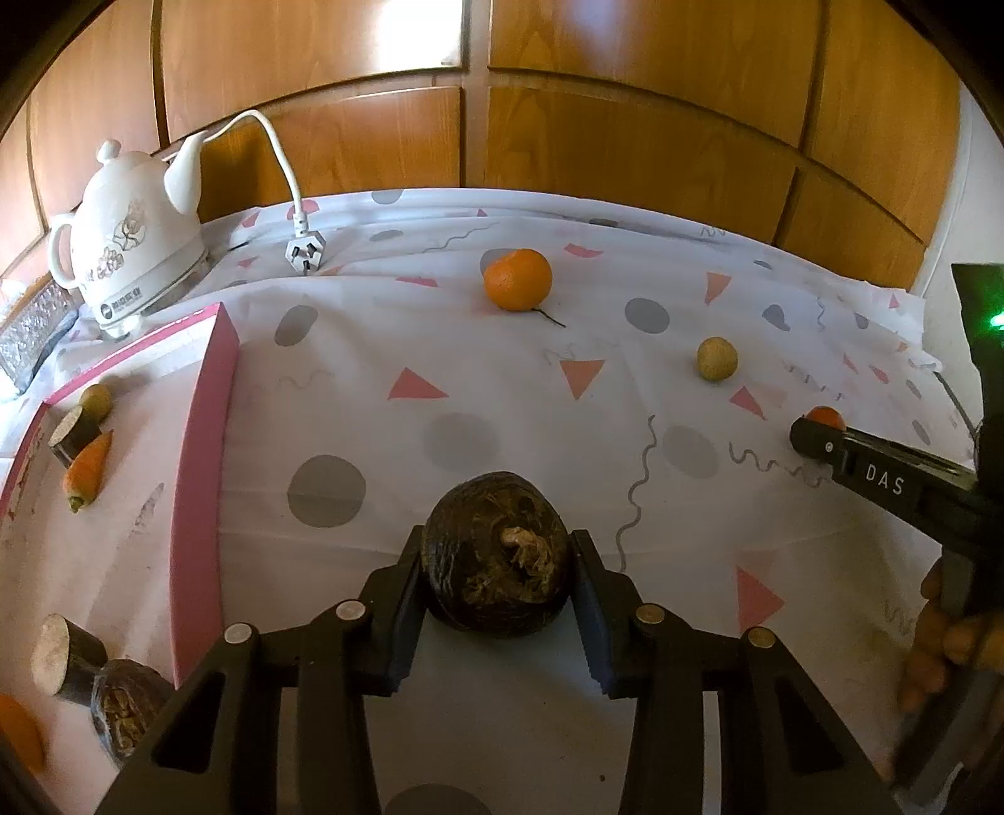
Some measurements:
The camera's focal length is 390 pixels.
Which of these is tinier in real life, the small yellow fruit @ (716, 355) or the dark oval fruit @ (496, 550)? The small yellow fruit
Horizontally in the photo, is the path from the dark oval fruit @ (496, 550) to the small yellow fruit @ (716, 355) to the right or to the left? Right
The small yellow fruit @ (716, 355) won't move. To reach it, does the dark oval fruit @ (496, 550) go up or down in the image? Up
